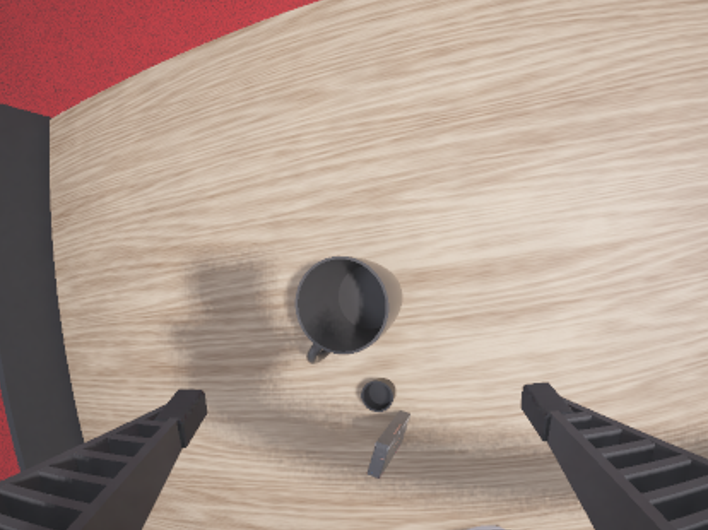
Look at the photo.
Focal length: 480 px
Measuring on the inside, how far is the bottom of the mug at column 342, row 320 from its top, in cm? 8.2
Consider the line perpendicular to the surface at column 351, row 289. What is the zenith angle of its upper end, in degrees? 1
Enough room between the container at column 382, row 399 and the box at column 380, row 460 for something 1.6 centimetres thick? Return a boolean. false
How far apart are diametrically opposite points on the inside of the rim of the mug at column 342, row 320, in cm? 7.7
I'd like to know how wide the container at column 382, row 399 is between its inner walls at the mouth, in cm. 2.8
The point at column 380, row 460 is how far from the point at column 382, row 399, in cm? 9.2
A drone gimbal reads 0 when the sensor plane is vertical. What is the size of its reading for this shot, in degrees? 72
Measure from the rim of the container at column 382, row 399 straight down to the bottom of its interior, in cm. 1.5
